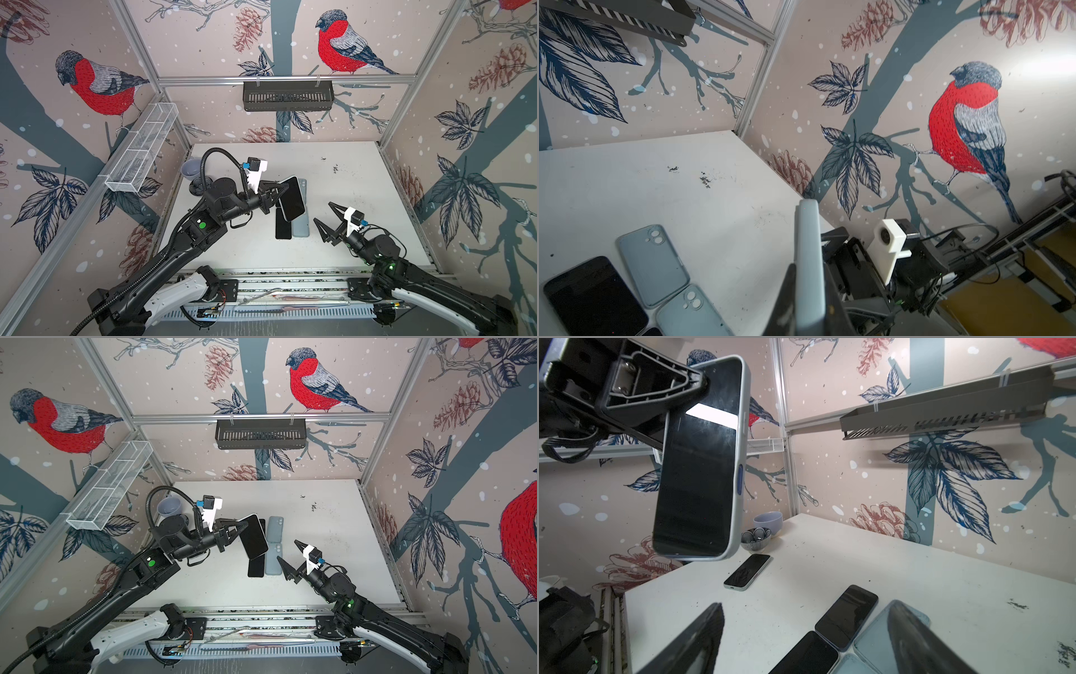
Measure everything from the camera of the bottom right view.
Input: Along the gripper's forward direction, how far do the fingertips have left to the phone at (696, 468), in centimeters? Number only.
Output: 7.8
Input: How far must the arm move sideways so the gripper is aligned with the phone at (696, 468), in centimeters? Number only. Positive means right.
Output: -8.2
